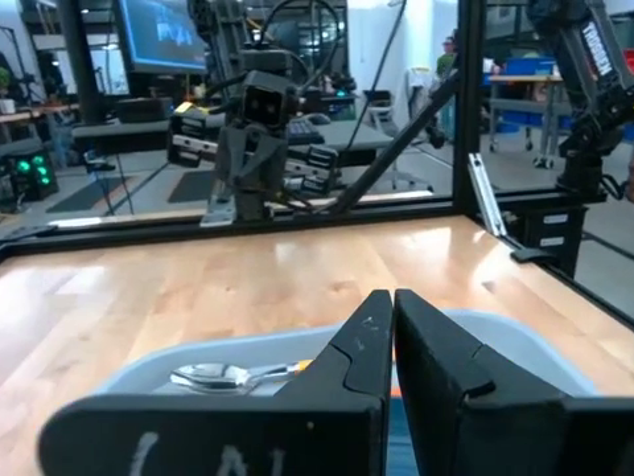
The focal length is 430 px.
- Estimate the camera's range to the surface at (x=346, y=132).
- From the lens, the surface at (x=346, y=132) is about 129.4 centimeters away.
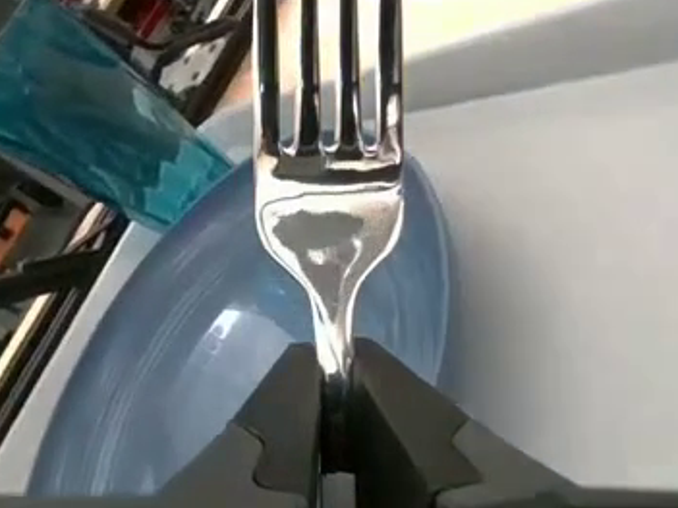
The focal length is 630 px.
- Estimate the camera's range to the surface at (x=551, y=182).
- From the lens, the surface at (x=551, y=182) is about 22.0 centimeters away.
